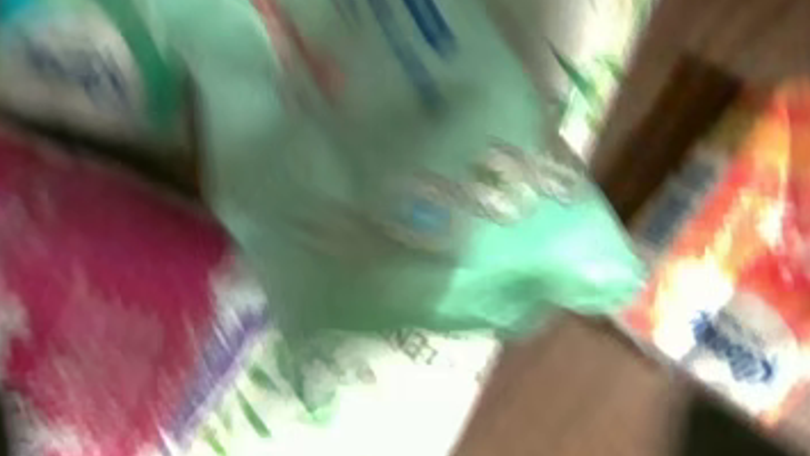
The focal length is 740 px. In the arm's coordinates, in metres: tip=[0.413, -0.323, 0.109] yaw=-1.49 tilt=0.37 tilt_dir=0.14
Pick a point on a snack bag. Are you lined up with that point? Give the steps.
Snack bag: at (792, 220)
Where the gripper would land: (338, 329)
Offset right in the picture ~ 0.110 m
Offset up in the picture ~ 0.014 m
Picture right, in the arm's axes = (cos(yaw), sin(yaw)) = (cos(-1.49), sin(-1.49)) = (0.081, -0.997)
Picture up, in the arm's axes = (-sin(yaw), cos(yaw)) = (0.997, 0.081)
Move = offset right * picture right + offset up * picture up = 0.110 * (0.081, -0.997) + 0.014 * (0.997, 0.081) = (0.023, -0.109) m
Target = tip + move = (0.413, -0.323) + (0.023, -0.109) = (0.436, -0.432) m
Length of the move = sqrt(0.023**2 + (-0.109)**2) = 0.111 m
Lined up (within 0.02 m)? 0.111 >= 0.02, so no
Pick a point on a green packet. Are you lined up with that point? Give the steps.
Green packet: at (414, 210)
Where the gripper would land: (338, 329)
Offset right in the picture ~ 0.013 m
Offset up in the picture ~ 0.022 m
Picture right, in the arm's axes = (cos(yaw), sin(yaw)) = (cos(-1.49), sin(-1.49)) = (0.081, -0.997)
Picture up, in the arm's axes = (-sin(yaw), cos(yaw)) = (0.997, 0.081)
Move = offset right * picture right + offset up * picture up = 0.013 * (0.081, -0.997) + 0.022 * (0.997, 0.081) = (0.023, -0.011) m
Target = tip + move = (0.413, -0.323) + (0.023, -0.011) = (0.436, -0.334) m
Length of the move = sqrt(0.023**2 + (-0.011)**2) = 0.025 m
Lined up (within 0.02 m)? 0.025 >= 0.02, so no
